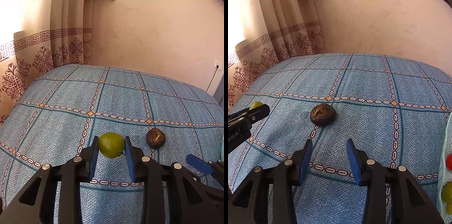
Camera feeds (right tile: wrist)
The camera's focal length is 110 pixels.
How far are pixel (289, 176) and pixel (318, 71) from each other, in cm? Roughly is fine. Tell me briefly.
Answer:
The direct distance between pixel (289, 176) and pixel (318, 71) works out to 28 cm.
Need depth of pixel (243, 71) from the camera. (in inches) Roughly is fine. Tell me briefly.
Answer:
From the lens, pixel (243, 71) is about 11 in away.
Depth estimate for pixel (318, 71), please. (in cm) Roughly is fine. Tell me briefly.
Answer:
Pixel (318, 71) has a depth from the camera of 29 cm.
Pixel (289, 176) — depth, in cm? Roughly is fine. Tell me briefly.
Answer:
From where the picture was taken, pixel (289, 176) is about 6 cm away.
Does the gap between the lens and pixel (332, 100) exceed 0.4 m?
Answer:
No
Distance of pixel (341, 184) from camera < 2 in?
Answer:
No
